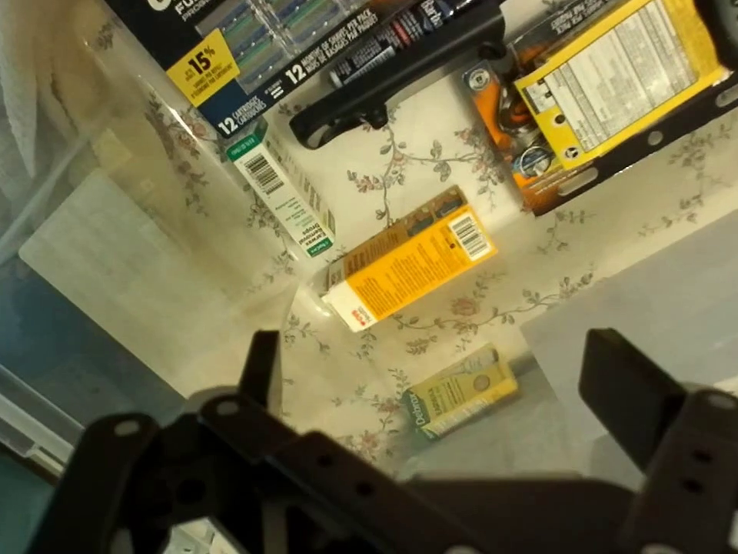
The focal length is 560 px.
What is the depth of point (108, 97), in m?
0.402
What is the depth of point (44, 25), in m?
0.363
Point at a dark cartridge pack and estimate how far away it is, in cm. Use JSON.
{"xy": [249, 55], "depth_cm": 38.9}
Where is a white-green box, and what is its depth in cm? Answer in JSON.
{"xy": [284, 196], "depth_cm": 41.3}
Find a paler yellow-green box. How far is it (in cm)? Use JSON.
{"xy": [460, 390], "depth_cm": 53.7}
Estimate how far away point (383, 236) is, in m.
0.470
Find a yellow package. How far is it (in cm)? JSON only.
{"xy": [626, 78], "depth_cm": 38.8}
